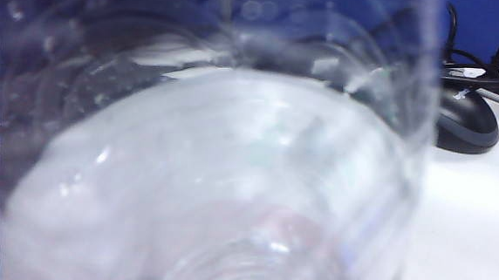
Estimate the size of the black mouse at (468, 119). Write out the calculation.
Real span: about 4.5 cm
Endpoints: (465, 152), (472, 90)
Span in pixels = sqrt((472 - 465)^2 + (152 - 90)^2) = 62 px
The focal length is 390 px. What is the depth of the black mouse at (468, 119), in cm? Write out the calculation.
Depth = focal length * real span / span in pixels = 390 * 4.5 / 62 = 28.3 cm
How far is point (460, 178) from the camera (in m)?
0.248
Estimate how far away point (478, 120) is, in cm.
26.5
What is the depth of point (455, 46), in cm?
47.7
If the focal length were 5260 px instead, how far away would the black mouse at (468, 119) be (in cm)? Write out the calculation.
Depth = focal length * real span / span in pixels = 5260 * 4.5 / 62 = 381.8 cm
